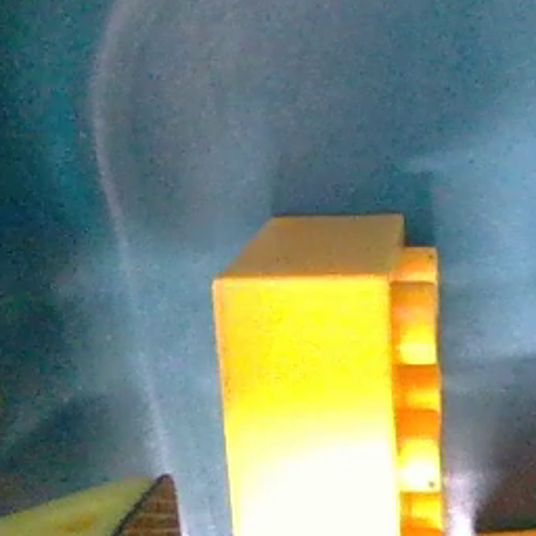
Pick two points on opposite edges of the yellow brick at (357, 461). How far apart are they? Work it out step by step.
True span ≈ 2.4 cm
Edges: (227, 468), (441, 457)
Apparent span = √((441 - 227)² + (468 - 457)²) = 214 px
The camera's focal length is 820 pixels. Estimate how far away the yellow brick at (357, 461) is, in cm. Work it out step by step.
Depth = focal length · true span / apparent span = 820 · 2.4 / 214 = 9.2 cm
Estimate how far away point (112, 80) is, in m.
0.115
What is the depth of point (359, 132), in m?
0.114
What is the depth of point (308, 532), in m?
0.093
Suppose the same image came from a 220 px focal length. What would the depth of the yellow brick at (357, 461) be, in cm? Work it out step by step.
Depth = focal length · true span / apparent span = 220 · 2.4 / 214 = 2.5 cm
